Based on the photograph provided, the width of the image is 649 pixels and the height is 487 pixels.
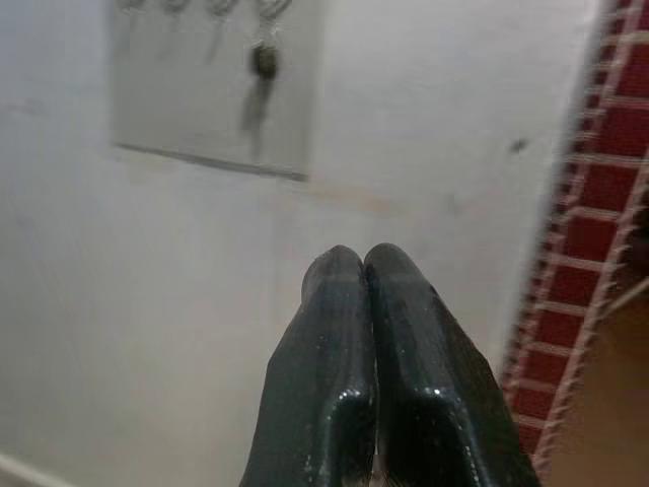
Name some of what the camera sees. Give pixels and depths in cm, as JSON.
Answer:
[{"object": "blurred key", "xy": [264, 63], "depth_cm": 48.5}]

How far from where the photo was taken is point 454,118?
18.13 inches

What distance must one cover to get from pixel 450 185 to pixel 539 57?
0.530 feet

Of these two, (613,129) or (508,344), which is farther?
(508,344)

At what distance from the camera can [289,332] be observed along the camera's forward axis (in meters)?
0.067

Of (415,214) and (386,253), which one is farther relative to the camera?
(415,214)

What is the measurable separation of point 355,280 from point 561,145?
461 millimetres

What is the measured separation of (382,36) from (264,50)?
140mm

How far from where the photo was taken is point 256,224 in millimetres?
548

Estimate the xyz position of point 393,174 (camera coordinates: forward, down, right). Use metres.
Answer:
(0.491, -0.077, 0.084)

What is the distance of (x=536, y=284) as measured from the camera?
46.2cm

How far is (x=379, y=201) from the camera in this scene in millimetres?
503

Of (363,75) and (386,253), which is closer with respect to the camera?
(386,253)

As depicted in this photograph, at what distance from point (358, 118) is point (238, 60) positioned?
163 millimetres

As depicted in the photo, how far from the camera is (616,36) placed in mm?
391

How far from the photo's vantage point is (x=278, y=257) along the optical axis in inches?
21.79

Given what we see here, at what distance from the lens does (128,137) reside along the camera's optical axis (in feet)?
1.836

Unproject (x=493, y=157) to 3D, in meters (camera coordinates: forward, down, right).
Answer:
(0.462, -0.091, 0.194)
